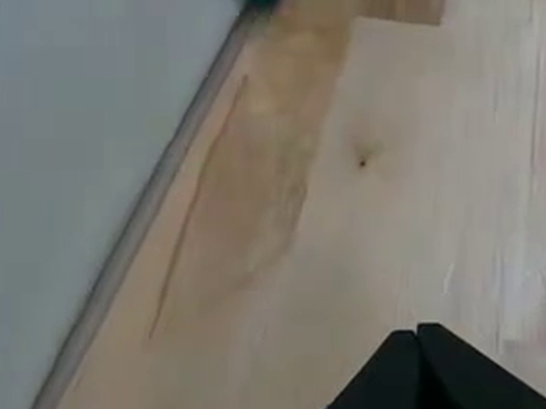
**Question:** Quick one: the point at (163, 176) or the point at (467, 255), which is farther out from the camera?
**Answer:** point at (163, 176)

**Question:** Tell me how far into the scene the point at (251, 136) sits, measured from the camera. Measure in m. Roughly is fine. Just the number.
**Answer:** 0.29

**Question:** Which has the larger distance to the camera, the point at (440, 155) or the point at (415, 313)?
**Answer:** point at (440, 155)

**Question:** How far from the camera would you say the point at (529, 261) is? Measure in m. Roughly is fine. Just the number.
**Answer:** 0.23

